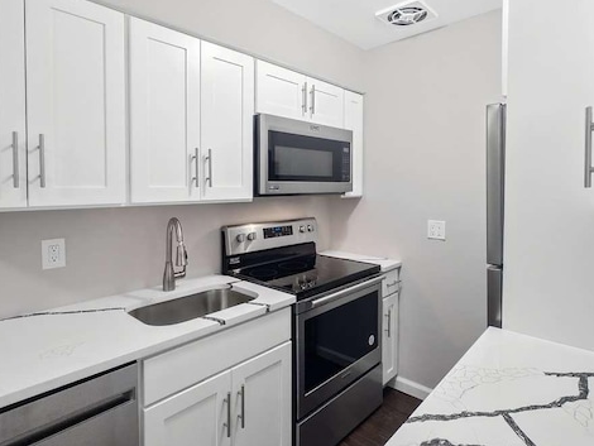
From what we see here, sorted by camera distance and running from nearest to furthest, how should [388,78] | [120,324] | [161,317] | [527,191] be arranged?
1. [527,191]
2. [120,324]
3. [161,317]
4. [388,78]

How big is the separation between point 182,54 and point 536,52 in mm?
1392

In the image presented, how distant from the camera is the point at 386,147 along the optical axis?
2.75 meters

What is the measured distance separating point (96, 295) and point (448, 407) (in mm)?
1548

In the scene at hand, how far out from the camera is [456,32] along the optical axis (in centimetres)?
237

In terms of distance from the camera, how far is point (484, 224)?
89.9 inches

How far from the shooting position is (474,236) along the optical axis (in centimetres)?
232

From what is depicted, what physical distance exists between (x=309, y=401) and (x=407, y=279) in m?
1.15

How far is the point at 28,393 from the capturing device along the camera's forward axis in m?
1.03

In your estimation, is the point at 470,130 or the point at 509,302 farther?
the point at 470,130

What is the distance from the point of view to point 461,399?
90 cm

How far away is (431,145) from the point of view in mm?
2513

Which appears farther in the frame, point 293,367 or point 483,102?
point 483,102

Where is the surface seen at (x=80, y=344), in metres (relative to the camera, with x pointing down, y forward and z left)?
(0.40, 1.29, 0.70)

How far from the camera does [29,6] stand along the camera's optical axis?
134 cm

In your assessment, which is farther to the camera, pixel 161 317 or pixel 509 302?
pixel 161 317

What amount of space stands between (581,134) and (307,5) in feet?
5.75

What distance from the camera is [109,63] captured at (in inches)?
60.5

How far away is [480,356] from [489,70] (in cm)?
181

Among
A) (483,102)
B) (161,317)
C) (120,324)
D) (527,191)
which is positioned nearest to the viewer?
(527,191)

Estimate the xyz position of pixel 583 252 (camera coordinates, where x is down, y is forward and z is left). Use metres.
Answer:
(0.09, 1.12, -0.87)

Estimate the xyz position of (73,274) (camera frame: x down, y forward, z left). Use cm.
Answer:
(23, 171, 95)

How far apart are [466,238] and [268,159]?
4.30 feet
